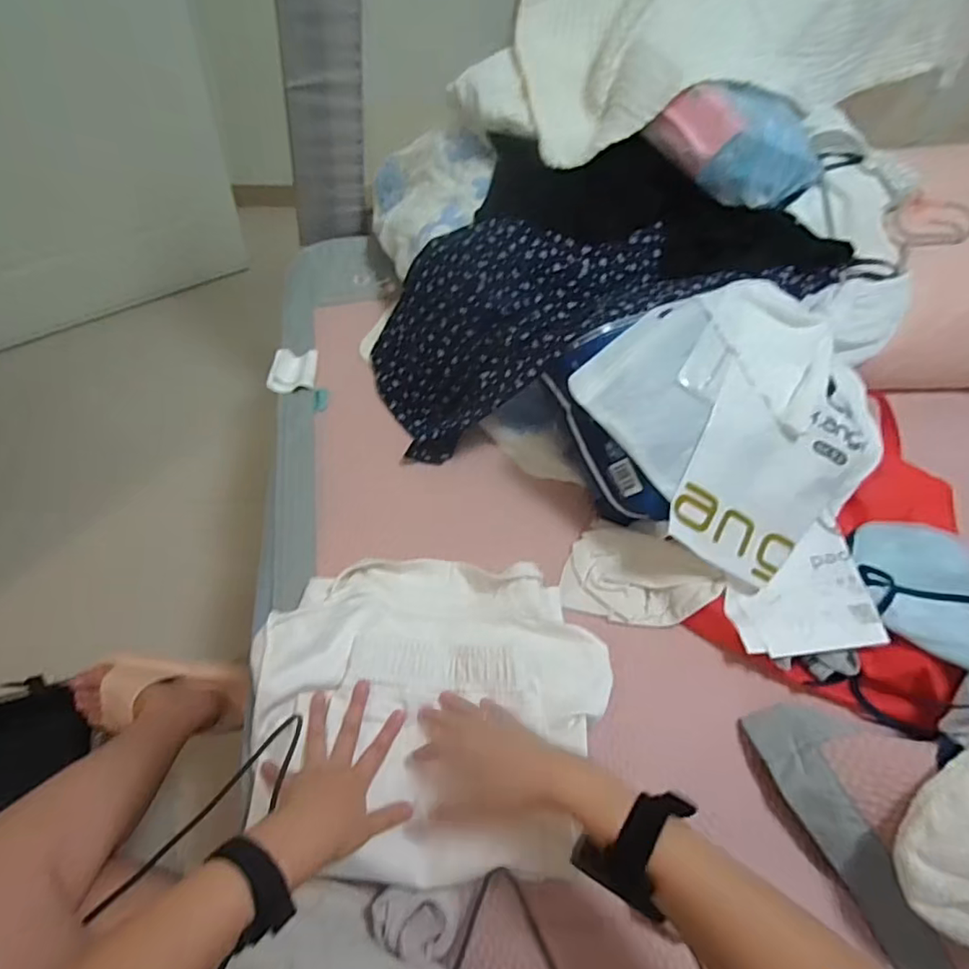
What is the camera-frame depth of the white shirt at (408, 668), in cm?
55.6
